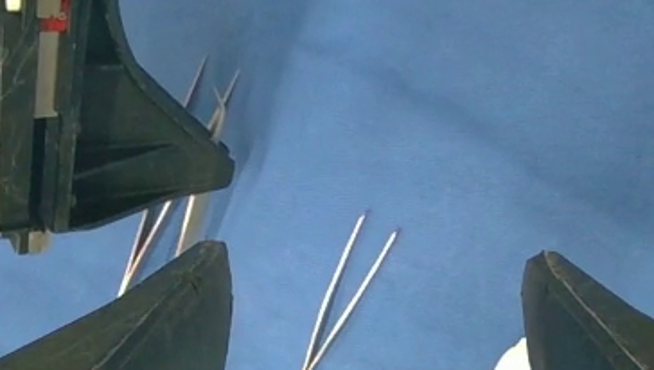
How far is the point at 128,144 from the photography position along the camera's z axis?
294 mm

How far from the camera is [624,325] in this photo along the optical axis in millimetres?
98

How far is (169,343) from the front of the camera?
0.11 m

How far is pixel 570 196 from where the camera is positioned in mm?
286

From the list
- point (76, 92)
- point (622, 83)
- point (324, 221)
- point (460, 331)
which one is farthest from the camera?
point (324, 221)

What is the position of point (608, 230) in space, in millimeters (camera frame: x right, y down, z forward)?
(104, 17, 280)

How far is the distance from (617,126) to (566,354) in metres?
0.19

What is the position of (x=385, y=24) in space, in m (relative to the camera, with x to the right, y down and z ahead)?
(0.025, -0.066, 0.319)

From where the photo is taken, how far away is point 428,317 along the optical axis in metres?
0.32

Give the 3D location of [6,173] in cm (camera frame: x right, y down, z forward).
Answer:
(-9.8, -0.4, 24.8)

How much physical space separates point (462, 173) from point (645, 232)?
7.3cm

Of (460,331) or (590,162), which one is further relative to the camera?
(460,331)

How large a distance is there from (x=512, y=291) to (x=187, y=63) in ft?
0.60

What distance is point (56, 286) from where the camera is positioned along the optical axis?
416mm

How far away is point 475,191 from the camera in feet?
1.00

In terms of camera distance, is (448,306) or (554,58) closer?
(554,58)

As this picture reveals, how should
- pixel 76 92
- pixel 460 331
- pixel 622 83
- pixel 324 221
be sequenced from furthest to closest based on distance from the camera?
pixel 324 221 → pixel 460 331 → pixel 622 83 → pixel 76 92

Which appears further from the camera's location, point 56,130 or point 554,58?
point 554,58

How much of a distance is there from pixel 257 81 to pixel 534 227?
0.14m

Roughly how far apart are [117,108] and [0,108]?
0.05 m

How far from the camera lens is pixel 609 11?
10.85 inches

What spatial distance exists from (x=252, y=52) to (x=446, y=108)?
0.314 ft

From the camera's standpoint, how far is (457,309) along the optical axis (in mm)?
310
